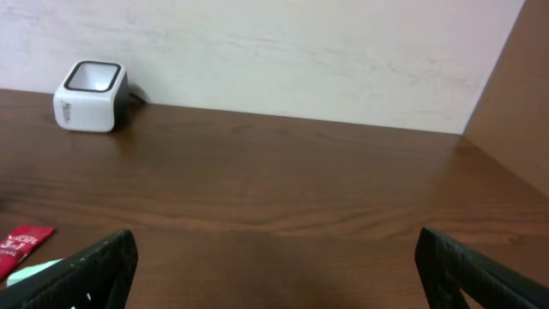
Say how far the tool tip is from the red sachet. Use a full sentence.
The straight-line distance between the gripper tips and the red sachet is 29.8 cm.

